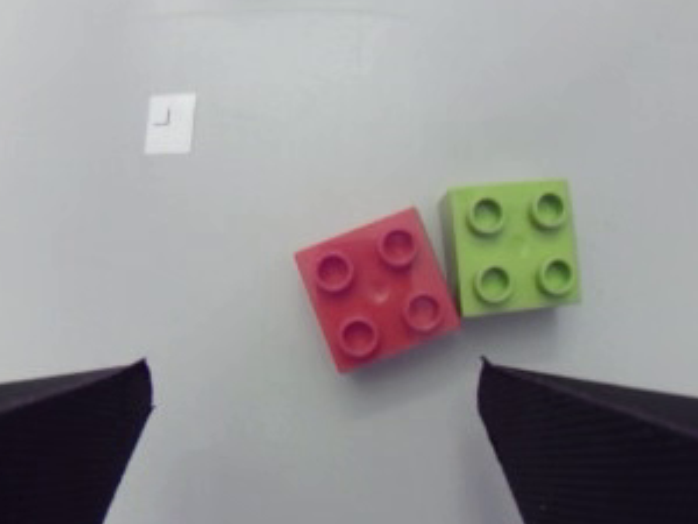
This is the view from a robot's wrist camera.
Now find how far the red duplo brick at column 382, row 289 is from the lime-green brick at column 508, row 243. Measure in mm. Approximately 32 mm
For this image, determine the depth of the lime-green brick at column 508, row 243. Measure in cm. Approximately 12.3 cm
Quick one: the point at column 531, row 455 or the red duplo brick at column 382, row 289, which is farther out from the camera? The red duplo brick at column 382, row 289
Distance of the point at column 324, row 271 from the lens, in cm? Approximately 12.4 cm
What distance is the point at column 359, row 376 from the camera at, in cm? Approximately 14.2 cm
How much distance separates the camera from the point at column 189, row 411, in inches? Approximately 5.6 in
